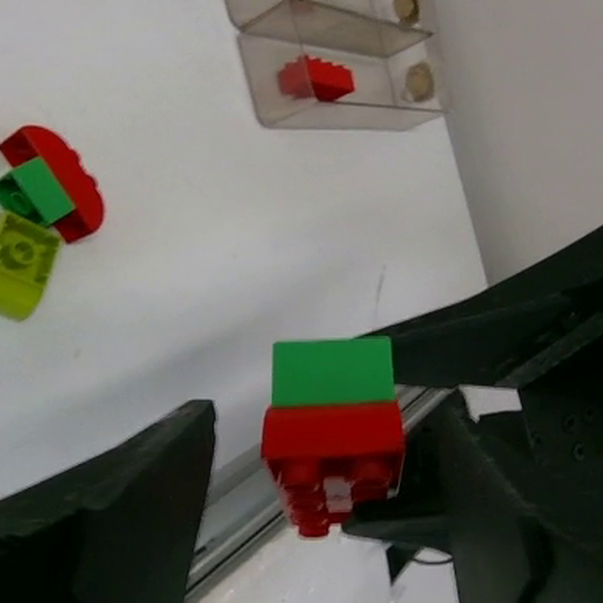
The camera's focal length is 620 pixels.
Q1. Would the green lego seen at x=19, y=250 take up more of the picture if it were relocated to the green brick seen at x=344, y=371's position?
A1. Yes.

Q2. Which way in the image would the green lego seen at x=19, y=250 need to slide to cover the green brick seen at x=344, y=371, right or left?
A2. Right.

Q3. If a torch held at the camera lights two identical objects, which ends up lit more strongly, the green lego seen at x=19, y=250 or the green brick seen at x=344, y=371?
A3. The green brick.

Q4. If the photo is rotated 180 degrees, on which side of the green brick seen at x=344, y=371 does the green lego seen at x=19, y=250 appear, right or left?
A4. Right.

